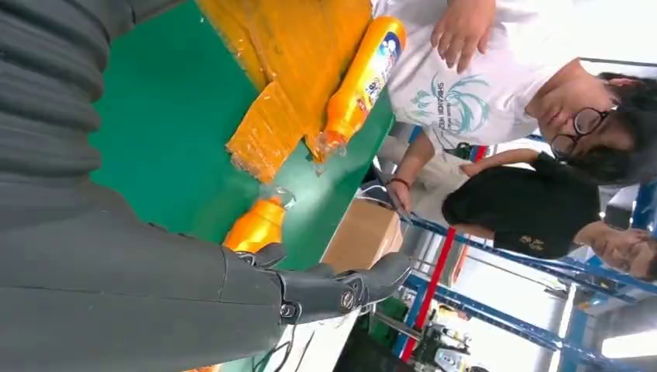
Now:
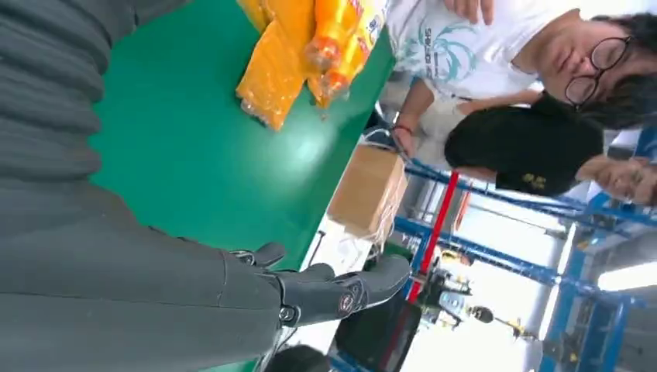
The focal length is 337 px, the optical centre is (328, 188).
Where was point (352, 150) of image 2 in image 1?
[349, 203]
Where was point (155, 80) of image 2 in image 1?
[144, 137]
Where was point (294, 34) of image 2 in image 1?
[293, 93]
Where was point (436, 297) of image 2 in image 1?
[432, 354]
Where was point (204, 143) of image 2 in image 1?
[191, 198]
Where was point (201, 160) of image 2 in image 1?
[186, 215]
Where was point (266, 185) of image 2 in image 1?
hidden
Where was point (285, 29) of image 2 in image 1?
[285, 90]
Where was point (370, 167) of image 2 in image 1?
[366, 222]
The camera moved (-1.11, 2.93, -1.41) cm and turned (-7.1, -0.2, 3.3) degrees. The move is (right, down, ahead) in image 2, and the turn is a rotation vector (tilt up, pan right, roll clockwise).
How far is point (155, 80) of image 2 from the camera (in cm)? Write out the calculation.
Match in image 1: (144, 137)
Lens distortion: small
With the camera's turn undone = (144, 137) rotated by (7.1, 0.2, -3.3) degrees = (137, 104)
Parallax in y = 104 − 80 = 24 px
Pixels from centre = 104 − 188 = -84 px
Depth = (focal length × move down − pixels from centre × move ahead) ÷ parallax = (337 × 2.93 − (-84) × (-1.41)) ÷ 24 = (987.41 − 118.44) ÷ 24 = 868.97 ÷ 24 = 36.2 cm
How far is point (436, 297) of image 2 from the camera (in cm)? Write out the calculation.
Match in image 1: (432, 354)
Lens distortion: small
With the camera's turn undone = (432, 354) rotated by (7.1, 0.2, -3.3) degrees = (436, 299)
Parallax in y = 299 − 297 = 2 px, too small to triangulate
Depth ≈ 425.9 cm
